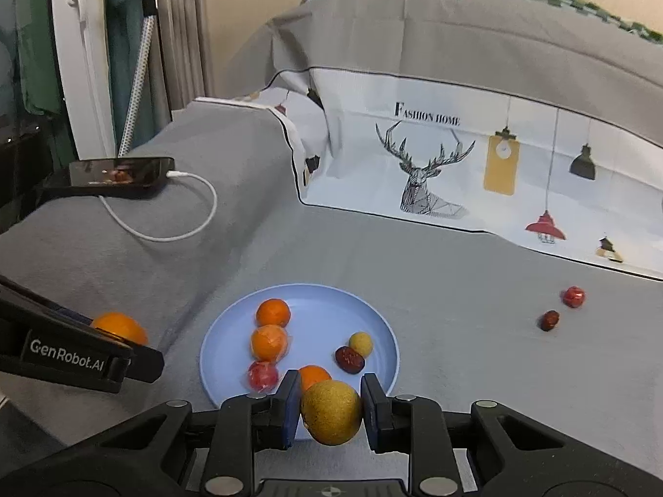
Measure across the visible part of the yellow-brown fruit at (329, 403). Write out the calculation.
True size ≈ 2.5 cm
Endpoints: (324, 379), (339, 445)
Size in pixels = √((339 - 324)² + (445 - 379)²) = 68 px
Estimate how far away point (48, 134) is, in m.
1.045
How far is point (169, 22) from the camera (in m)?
0.593
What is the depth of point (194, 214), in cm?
37.4
